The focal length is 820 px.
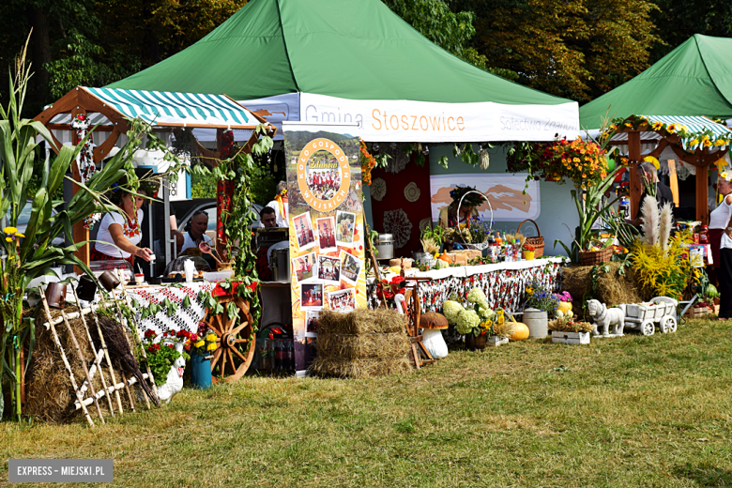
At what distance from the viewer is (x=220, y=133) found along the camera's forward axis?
724 cm

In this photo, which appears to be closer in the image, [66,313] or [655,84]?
[66,313]

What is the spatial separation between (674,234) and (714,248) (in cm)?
73

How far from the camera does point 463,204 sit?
975 centimetres

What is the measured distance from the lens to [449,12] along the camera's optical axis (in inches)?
693

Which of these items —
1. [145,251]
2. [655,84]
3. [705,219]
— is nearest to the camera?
[145,251]

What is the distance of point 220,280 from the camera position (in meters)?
6.89

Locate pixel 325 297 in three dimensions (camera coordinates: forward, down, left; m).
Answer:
(7.11, 0.47, 0.36)

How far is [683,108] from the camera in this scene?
13.6 meters

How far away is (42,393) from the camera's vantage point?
554cm

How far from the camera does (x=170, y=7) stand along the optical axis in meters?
18.2

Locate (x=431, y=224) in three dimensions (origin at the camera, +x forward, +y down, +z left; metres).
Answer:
(11.38, -0.27, -0.91)

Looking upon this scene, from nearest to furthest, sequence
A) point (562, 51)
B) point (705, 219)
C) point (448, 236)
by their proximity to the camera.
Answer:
point (448, 236) < point (705, 219) < point (562, 51)

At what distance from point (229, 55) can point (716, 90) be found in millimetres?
8881

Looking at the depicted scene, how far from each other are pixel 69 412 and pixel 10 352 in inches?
22.8

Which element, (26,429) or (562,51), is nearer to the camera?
(26,429)

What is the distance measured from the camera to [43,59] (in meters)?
18.6

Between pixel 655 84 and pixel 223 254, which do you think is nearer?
pixel 223 254

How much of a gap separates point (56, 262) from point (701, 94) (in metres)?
11.7

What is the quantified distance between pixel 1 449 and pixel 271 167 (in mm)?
6294

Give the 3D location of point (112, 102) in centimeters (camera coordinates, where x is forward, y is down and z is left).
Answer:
(627, -109, 195)

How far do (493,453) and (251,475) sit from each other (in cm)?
140

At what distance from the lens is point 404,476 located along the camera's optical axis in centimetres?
442
